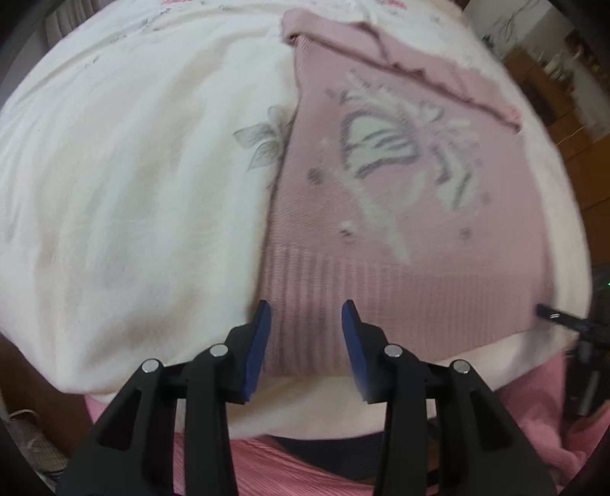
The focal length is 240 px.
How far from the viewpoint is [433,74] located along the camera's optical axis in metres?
0.259

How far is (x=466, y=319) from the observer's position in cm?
15.6

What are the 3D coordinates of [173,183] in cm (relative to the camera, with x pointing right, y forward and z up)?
(-8.7, 13.2, 4.4)

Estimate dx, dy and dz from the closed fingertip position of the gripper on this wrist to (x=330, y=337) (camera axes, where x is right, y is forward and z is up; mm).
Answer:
(15, 1, -16)

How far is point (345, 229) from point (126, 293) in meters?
0.146

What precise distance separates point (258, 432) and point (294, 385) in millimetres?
40

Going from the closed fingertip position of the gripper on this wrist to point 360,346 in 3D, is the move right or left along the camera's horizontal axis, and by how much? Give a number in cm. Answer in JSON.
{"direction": "right", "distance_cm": 2.1}

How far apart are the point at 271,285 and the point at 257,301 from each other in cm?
1.2

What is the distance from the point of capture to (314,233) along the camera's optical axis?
0.145m

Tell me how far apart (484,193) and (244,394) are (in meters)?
0.278

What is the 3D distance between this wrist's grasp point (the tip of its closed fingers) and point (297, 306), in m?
0.006

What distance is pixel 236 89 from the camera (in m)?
0.163

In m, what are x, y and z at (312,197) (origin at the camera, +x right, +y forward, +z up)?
(0.004, 0.149, 0.035)

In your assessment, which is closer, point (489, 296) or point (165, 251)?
point (165, 251)

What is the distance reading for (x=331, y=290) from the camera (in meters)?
0.139

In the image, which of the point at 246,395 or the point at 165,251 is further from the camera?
the point at 165,251

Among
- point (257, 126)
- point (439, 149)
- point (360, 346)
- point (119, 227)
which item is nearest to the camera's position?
point (360, 346)

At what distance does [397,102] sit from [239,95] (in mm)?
173

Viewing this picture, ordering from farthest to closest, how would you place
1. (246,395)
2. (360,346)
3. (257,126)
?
(257,126) > (360,346) > (246,395)

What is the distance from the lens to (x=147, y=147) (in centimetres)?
13.2

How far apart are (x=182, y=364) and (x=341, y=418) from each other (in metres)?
0.107

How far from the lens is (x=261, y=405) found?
11.2 cm

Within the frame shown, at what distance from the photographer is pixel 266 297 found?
0.423 feet

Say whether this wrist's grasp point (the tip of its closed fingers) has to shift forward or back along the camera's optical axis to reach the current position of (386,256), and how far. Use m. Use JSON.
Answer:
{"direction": "forward", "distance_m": 0.023}

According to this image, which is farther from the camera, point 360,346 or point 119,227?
point 119,227

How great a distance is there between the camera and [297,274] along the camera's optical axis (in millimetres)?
136

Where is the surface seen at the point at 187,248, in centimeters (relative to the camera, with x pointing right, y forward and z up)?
(-7.0, 12.5, 0.1)
